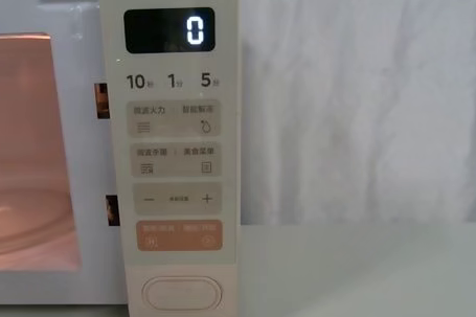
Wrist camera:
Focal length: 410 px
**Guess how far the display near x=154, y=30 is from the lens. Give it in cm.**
23.7 centimeters, roughly.

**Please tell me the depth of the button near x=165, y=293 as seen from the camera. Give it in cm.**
29.7 centimeters or so.

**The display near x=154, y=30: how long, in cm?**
Around 5.1 centimeters long.

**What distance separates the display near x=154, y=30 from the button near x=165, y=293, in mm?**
Roughly 174 millimeters in a straight line.

